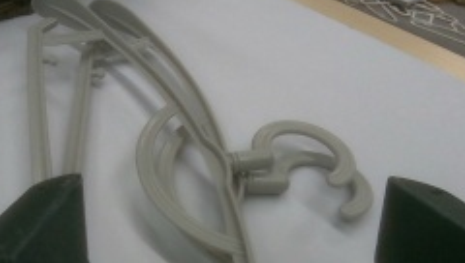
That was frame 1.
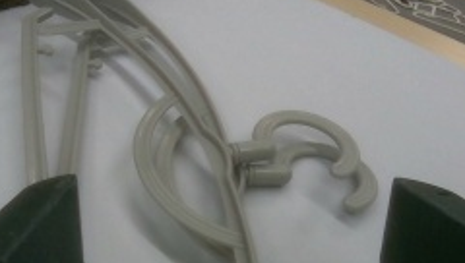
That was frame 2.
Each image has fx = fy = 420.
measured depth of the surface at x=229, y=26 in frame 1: 0.418 m
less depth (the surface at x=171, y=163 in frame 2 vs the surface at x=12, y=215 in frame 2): the surface at x=12, y=215 in frame 2
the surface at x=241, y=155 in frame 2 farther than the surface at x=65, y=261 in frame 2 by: 0.158 m
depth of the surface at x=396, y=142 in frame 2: 0.308 m
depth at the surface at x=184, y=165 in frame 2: 0.258 m
